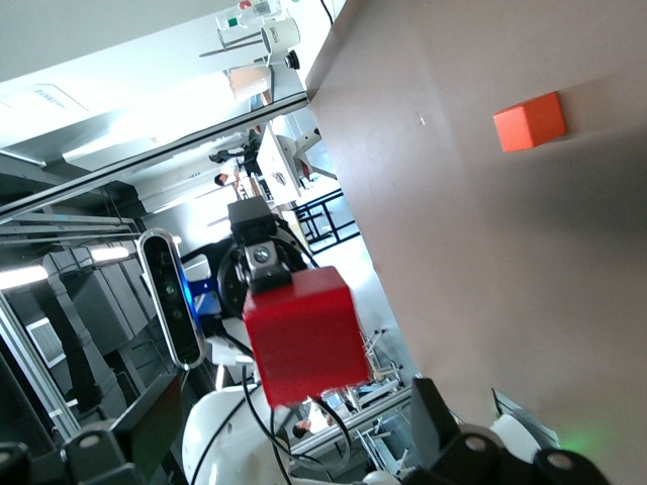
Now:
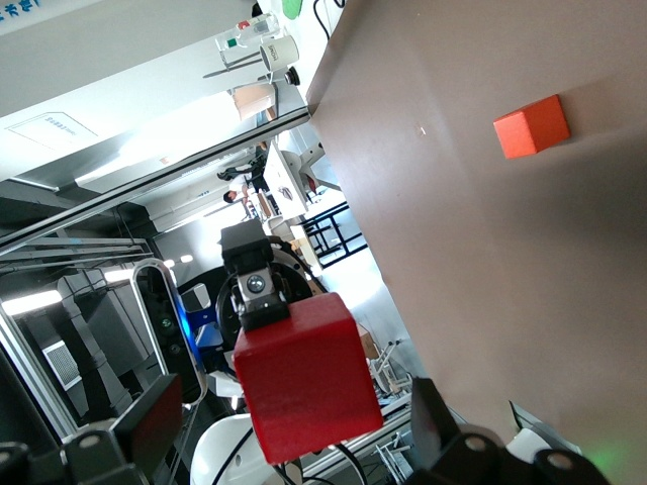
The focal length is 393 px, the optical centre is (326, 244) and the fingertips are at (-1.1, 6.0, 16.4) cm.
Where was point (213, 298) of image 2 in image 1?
[214, 269]
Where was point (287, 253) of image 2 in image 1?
[285, 230]
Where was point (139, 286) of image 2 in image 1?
[145, 254]
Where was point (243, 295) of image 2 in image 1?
[249, 264]
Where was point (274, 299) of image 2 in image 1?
[277, 269]
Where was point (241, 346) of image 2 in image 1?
[249, 306]
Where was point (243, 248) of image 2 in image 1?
[250, 221]
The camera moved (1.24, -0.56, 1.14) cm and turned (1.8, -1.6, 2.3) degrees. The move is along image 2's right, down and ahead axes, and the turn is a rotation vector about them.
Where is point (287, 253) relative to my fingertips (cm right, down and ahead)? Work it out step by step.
In image 1: (285, 230)
Lens distortion: small
Corrected for the turn = (285, 230) rotated by (-1.8, 1.6, -2.3) degrees = (296, 244)
Parallax in x = 296 - 287 = 9 px, too small to triangulate
Depth by eye: about 35.4 cm
Right of the camera = (x - centre x) * depth / focal length = (287 - 326) * 35.4 / 393 = -3.5 cm
Down from the camera = (y - centre y) * depth / focal length = (253 - 244) * 35.4 / 393 = 0.8 cm
Offset = (right, down, depth) - fingertips = (-3.5, 0.8, 35.4) - (-1.1, 6.0, 16.4) = (-2.4, -5.2, 19.0) cm
Between the fingers? no
